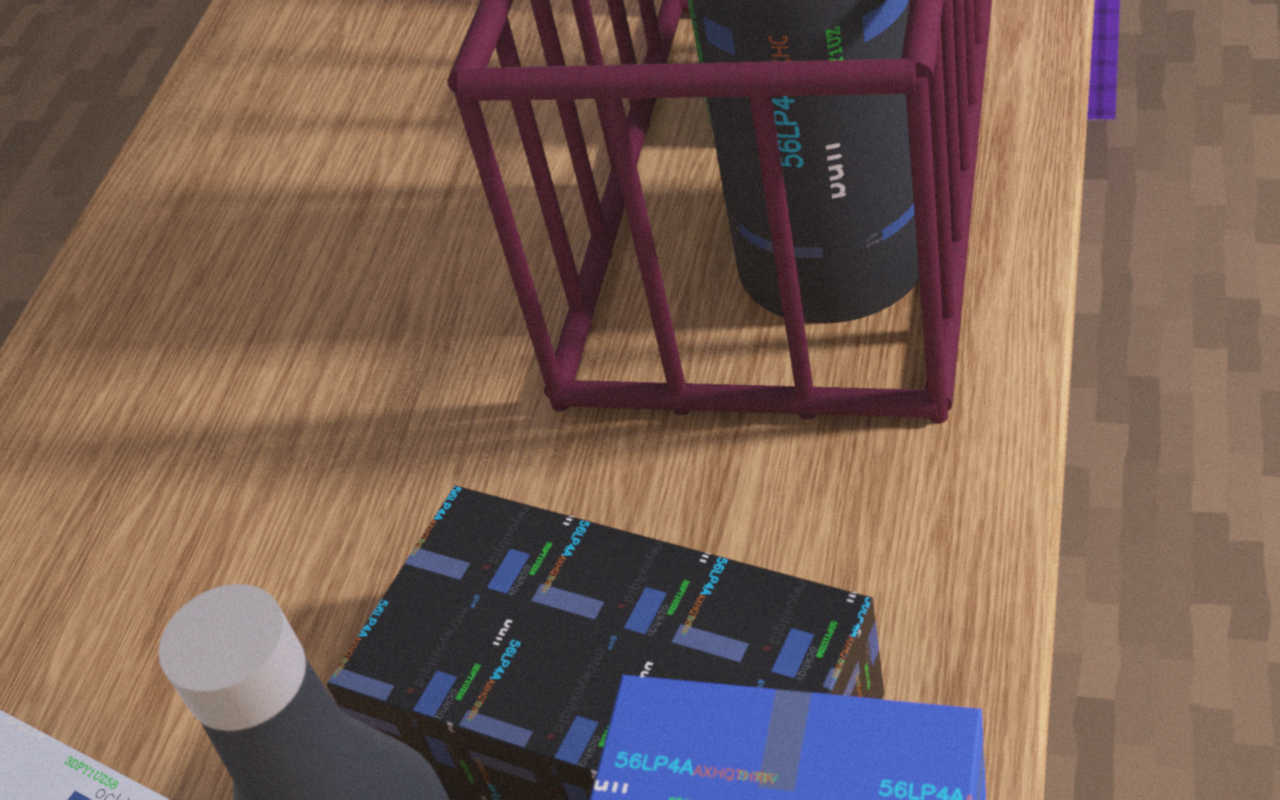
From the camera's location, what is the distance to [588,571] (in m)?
0.612

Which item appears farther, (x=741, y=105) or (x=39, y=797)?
(x=741, y=105)

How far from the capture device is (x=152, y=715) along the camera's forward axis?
2.228 feet

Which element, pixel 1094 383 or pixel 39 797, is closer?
pixel 39 797

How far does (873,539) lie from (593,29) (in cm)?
26.7

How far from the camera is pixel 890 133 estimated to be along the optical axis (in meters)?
0.695

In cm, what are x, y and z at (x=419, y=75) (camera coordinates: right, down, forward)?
(-12.0, -17.7, 94.0)

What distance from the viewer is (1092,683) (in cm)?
132.0

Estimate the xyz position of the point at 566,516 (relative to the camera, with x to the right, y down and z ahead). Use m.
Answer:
(-0.027, 0.043, 0.630)

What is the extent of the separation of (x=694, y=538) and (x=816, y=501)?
5.1 cm

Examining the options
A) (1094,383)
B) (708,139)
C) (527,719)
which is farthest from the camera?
(1094,383)

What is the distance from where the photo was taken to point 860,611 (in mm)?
580

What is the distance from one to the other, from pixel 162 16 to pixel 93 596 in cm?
161.9

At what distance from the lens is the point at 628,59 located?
84.1 cm

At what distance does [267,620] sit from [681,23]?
1.956 feet

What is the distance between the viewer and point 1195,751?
4.158ft

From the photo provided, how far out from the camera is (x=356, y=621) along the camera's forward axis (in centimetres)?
69.3
